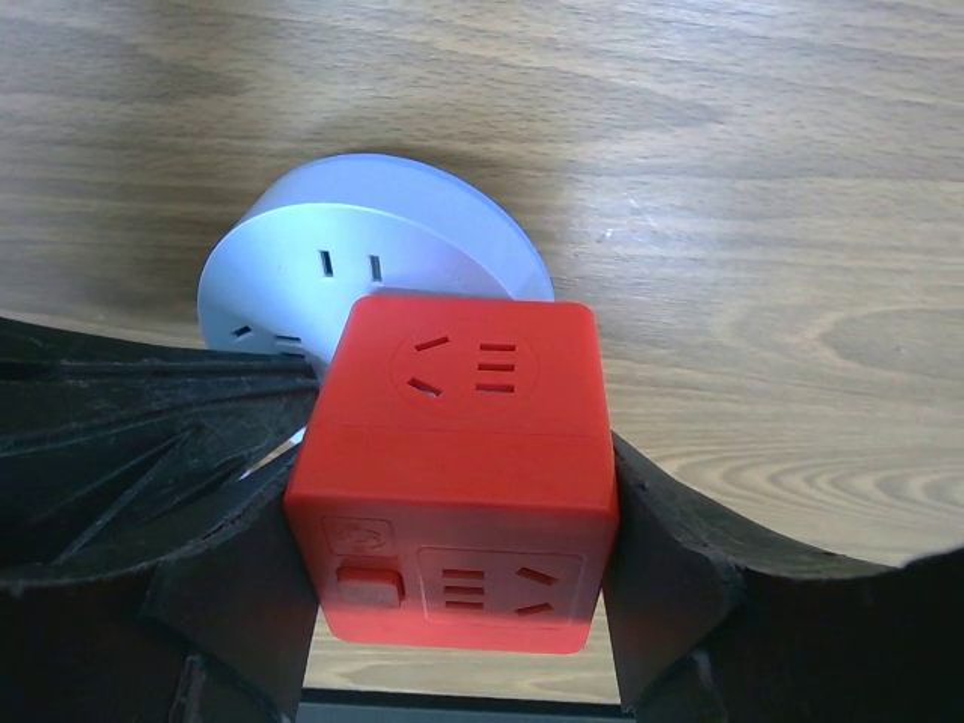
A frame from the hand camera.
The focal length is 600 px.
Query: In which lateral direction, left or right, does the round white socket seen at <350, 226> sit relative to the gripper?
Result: Left
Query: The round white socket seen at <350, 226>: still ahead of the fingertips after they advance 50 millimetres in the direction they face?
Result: No
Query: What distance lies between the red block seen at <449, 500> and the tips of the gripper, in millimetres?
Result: ~47 millimetres
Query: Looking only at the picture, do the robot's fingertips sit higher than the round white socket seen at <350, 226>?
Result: No
